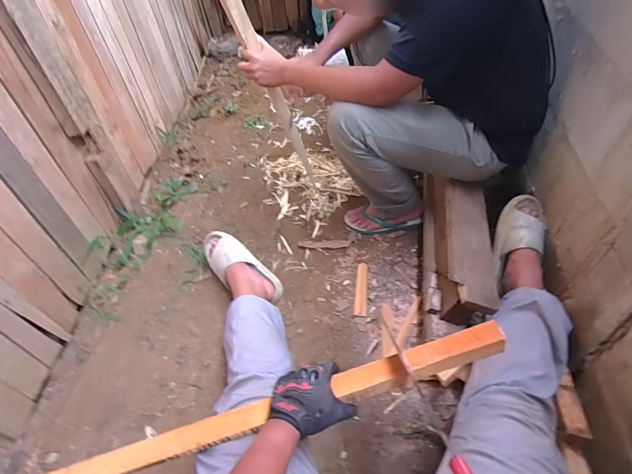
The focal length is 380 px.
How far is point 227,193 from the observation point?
1.48 m

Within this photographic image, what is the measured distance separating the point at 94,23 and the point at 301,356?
4.272 ft

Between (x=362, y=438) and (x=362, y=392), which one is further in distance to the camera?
(x=362, y=438)

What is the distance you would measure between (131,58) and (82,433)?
4.426 ft

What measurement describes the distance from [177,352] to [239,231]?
0.46m

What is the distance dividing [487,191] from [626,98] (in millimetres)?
713

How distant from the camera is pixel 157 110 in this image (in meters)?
1.72

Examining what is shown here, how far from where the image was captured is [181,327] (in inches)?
44.71

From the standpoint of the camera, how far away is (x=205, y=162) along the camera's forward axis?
1604 mm

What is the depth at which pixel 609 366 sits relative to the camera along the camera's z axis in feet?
2.32

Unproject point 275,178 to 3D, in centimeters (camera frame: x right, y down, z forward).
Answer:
(-15.4, -22.3, 145.4)

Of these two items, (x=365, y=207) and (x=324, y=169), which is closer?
(x=365, y=207)

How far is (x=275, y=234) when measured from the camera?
1.32 m

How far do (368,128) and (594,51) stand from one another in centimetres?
51.2

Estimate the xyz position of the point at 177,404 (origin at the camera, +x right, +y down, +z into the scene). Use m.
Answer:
(-0.346, 0.421, 0.972)

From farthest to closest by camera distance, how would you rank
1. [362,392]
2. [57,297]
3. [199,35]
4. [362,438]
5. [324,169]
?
[199,35] > [324,169] > [57,297] > [362,438] > [362,392]

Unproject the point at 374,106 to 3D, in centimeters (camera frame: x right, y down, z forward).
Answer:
(13.7, -30.7, 90.4)

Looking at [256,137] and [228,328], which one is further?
[256,137]

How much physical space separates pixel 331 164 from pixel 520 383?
0.97 meters

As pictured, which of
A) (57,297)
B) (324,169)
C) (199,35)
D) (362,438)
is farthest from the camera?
(199,35)

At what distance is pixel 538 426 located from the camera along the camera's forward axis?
23.80 inches

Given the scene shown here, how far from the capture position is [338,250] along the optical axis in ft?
4.08

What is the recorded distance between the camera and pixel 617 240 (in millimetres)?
704
